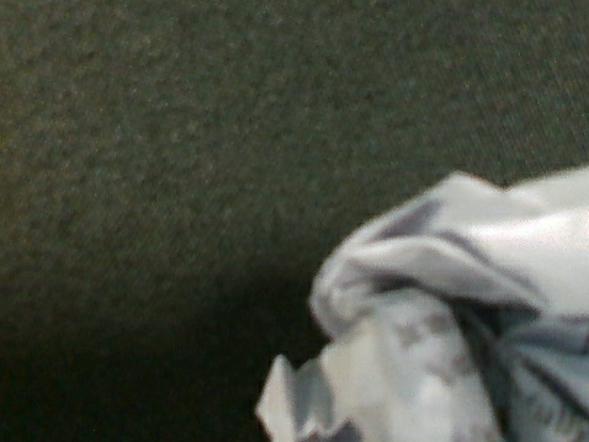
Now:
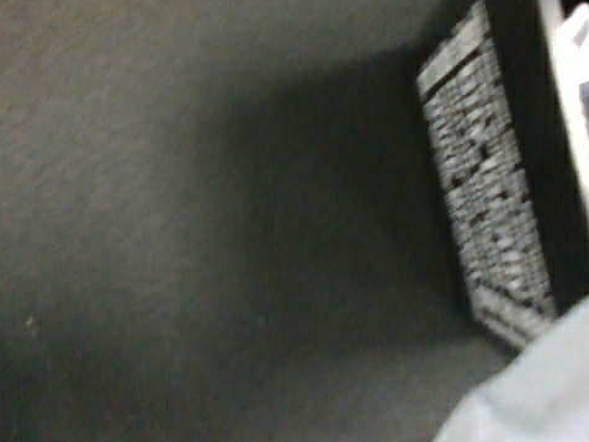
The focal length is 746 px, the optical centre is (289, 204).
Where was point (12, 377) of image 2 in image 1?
out of view
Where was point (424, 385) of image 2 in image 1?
out of view
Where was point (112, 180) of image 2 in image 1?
out of view
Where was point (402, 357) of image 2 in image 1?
out of view
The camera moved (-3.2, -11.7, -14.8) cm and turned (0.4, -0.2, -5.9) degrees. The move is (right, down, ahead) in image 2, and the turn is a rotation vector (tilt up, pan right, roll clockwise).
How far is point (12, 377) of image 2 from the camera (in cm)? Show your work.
In image 1: out of view, so can't triangulate
Depth: about 23.7 cm
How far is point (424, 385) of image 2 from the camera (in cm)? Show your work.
In image 1: out of view, so can't triangulate
Depth: about 23.5 cm
